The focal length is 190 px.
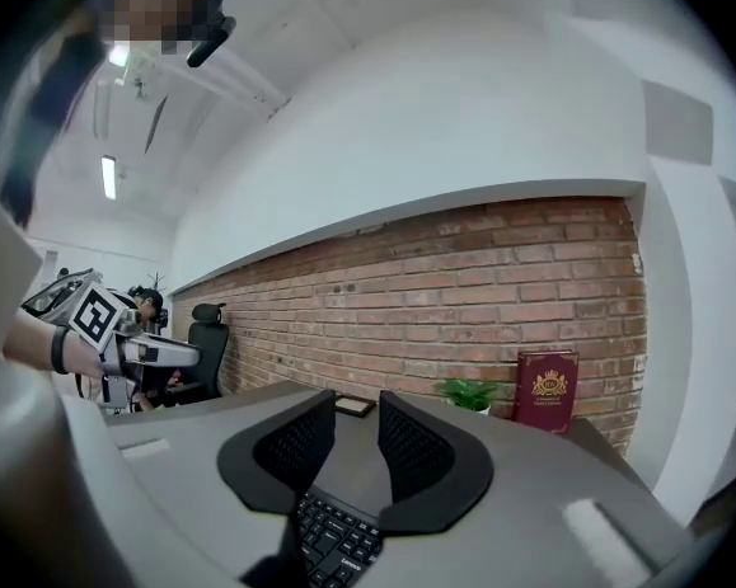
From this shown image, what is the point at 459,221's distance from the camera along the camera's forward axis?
0.595 metres

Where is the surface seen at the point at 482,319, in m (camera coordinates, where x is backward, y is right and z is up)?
(-0.533, 0.347, -0.075)

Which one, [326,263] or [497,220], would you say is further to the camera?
[326,263]

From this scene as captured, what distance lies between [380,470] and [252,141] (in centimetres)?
190.5

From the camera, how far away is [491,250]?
21.23 inches

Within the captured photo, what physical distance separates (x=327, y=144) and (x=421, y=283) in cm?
71.1

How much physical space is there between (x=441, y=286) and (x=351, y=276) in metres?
0.354

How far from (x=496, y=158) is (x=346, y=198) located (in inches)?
19.25

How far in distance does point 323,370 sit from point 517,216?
3.060 feet

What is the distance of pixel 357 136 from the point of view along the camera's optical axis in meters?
0.629

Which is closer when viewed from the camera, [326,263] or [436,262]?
[436,262]

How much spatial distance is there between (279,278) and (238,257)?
308mm

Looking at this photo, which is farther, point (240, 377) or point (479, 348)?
point (240, 377)

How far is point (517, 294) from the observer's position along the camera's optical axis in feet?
1.609

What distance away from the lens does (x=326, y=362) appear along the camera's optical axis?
2.583 ft

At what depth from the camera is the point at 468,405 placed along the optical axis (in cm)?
39.7

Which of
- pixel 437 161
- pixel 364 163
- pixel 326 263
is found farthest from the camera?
pixel 326 263

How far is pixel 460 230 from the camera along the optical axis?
591mm

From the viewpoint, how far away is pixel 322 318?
82.5cm

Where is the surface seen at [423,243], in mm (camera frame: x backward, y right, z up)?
(-647, 195, 177)

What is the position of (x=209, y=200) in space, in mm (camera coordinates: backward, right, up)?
(-1408, -1513, 923)

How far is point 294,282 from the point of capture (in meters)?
0.941

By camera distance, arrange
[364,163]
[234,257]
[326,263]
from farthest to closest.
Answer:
[234,257]
[326,263]
[364,163]
